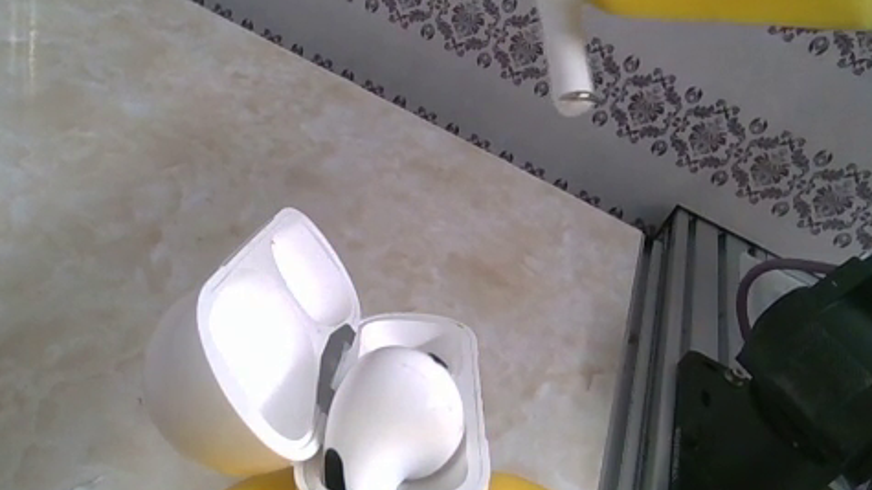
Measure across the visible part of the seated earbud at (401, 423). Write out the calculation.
Physical size ~ 1.5 cm
Endpoints: (327, 423), (463, 423)
Size in pixels = 463 - 327 = 136 px
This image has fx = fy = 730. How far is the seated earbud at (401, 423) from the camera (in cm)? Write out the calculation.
Depth = focal length * physical size / size in pixels = 730 * 1.5 / 136 = 8.1 cm
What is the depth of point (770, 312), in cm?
35.5
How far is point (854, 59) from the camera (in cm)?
56.1
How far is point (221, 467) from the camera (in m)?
0.075
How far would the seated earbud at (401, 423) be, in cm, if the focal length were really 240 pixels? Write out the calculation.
Depth = focal length * physical size / size in pixels = 240 * 1.5 / 136 = 2.6 cm
